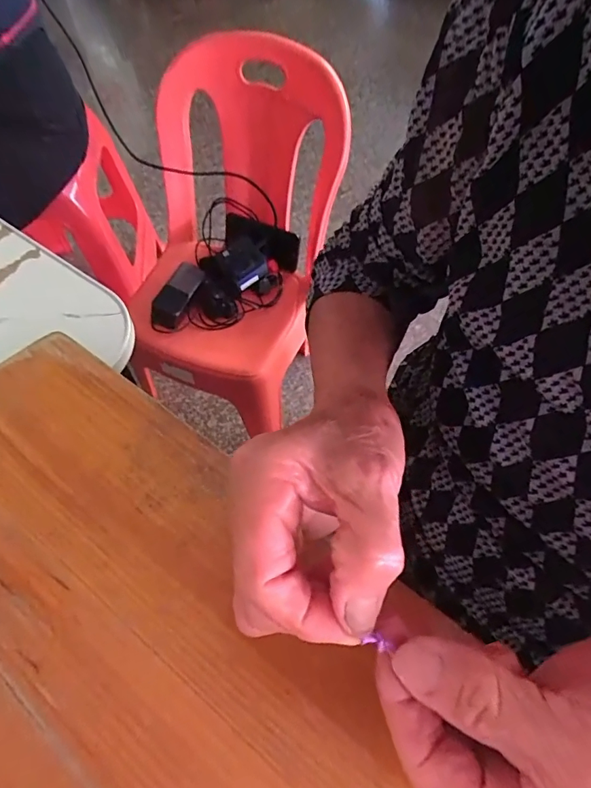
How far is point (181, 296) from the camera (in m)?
0.848
